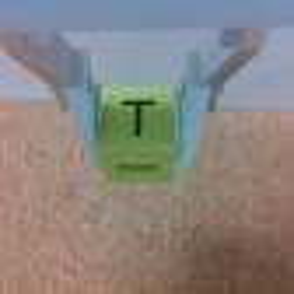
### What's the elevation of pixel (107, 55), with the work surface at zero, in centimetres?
roughly 5.4 centimeters

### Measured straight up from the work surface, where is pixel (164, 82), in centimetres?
roughly 2.3 centimeters

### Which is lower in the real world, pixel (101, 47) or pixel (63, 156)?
pixel (63, 156)

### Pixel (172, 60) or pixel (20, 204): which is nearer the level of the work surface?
pixel (20, 204)

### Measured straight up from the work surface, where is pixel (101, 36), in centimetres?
roughly 7.6 centimeters

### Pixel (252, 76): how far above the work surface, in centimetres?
roughly 4.7 centimeters

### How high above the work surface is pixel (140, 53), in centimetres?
roughly 5.7 centimeters

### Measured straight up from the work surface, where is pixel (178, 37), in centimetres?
roughly 7.6 centimeters

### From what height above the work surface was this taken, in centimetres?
roughly 30.9 centimeters

